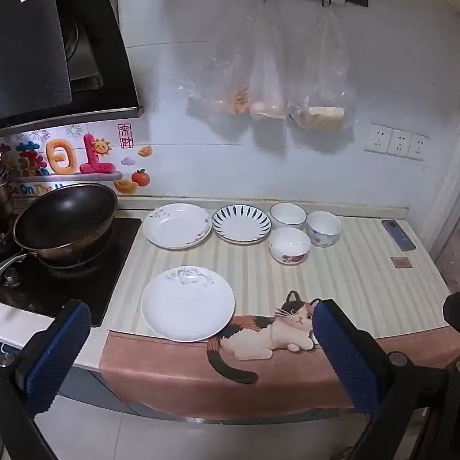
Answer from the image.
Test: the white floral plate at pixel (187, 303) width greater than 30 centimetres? no
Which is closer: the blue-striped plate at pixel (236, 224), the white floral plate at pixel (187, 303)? the white floral plate
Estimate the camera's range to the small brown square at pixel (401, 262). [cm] 68.9 centimetres
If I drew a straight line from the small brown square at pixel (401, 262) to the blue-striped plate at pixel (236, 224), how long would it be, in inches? 22.4 inches
